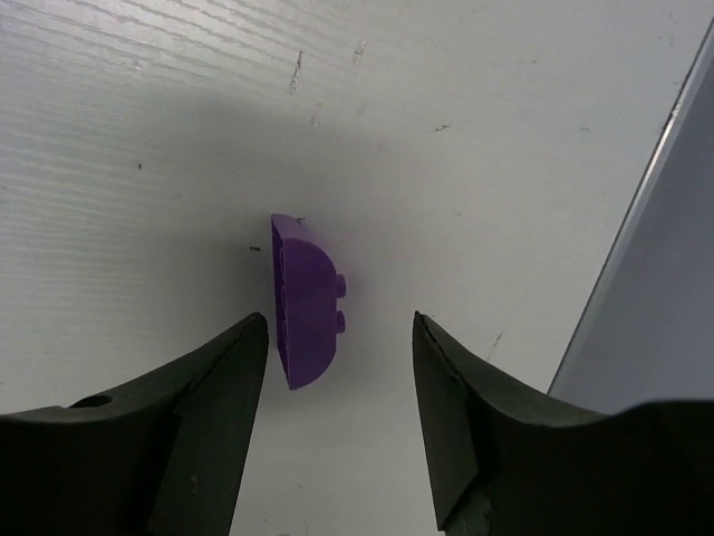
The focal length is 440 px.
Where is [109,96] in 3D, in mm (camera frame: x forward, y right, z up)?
(144, -83, 59)

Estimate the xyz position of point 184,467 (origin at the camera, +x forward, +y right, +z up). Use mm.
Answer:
(78, -31, -35)

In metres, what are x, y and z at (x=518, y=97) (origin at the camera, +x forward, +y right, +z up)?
(0.191, 0.071, 0.078)

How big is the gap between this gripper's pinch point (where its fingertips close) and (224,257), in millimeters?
60

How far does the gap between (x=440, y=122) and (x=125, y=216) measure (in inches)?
5.12

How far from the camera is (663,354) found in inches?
10.47

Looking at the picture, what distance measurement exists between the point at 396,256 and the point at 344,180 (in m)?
0.044

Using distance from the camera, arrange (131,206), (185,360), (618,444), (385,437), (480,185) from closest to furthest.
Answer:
(618,444)
(185,360)
(131,206)
(480,185)
(385,437)

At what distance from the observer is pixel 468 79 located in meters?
0.181

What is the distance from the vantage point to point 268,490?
234 mm

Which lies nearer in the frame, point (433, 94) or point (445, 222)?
point (433, 94)

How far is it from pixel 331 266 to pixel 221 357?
2.59 inches

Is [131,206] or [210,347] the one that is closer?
[210,347]

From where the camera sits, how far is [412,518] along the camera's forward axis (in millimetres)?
282

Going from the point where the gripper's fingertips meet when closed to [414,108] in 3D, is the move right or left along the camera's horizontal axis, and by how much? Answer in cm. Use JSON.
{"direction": "right", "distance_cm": 3.0}

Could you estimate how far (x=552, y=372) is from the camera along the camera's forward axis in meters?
0.271

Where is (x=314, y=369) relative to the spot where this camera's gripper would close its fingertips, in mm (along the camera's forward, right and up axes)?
(24, -11, -21)

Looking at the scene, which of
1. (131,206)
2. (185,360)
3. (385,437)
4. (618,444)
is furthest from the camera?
(385,437)

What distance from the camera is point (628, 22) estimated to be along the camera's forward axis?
0.636ft

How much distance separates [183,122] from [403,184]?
0.090 meters

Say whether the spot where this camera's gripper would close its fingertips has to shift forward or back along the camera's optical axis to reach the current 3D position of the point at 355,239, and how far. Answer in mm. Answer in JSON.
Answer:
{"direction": "forward", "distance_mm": 43}

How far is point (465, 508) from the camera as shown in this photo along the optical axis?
0.253ft

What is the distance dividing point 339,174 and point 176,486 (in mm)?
132

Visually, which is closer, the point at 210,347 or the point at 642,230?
the point at 210,347

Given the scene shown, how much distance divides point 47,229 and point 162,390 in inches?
4.31

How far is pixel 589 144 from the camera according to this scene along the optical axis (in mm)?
213

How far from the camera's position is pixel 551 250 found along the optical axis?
0.231 m
